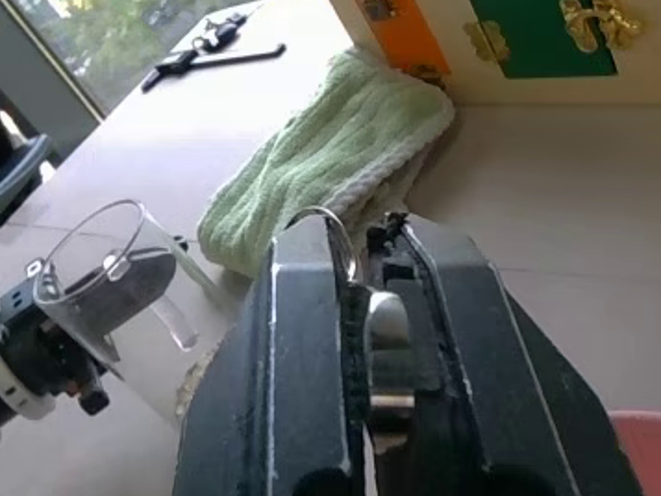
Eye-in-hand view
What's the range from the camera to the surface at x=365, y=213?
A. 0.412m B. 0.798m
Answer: A
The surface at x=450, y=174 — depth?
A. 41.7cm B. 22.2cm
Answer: A
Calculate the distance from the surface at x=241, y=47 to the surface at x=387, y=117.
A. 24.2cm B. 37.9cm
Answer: B
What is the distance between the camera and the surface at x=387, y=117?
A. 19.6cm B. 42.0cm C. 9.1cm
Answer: B
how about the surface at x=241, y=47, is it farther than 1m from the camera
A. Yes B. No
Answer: B
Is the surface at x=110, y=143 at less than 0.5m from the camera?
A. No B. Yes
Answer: A
